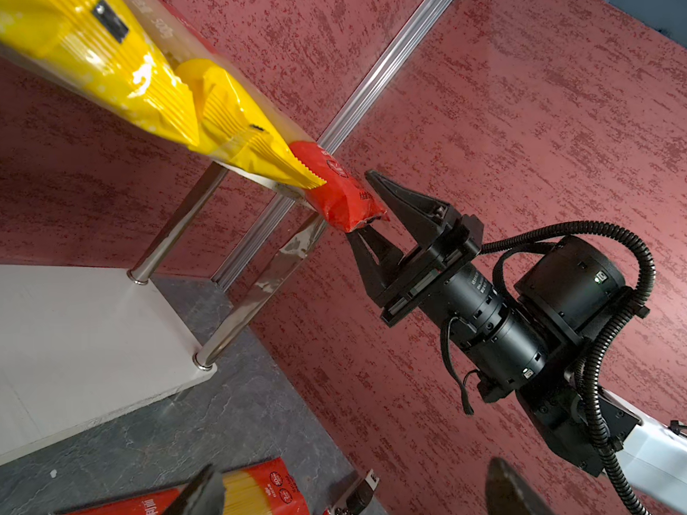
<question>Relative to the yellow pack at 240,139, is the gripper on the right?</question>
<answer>yes</answer>
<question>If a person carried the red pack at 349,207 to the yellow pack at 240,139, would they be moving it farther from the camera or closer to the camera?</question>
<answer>closer</answer>
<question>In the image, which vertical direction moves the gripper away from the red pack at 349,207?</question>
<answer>down</answer>
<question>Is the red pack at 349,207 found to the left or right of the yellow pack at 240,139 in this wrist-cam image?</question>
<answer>right</answer>
